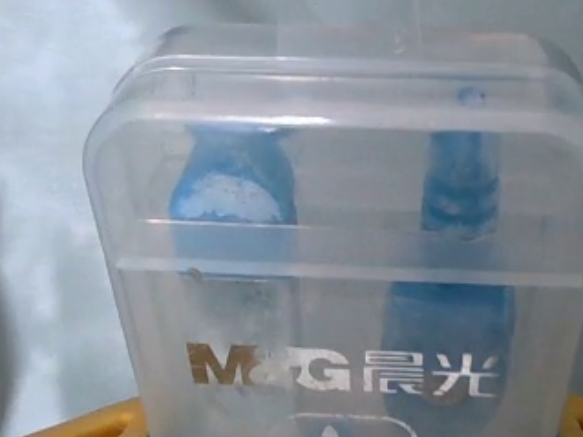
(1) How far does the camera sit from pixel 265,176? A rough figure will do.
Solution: 6 centimeters.
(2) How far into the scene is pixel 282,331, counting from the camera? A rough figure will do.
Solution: 7 centimeters.
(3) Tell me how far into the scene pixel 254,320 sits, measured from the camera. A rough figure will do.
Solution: 7 centimeters.
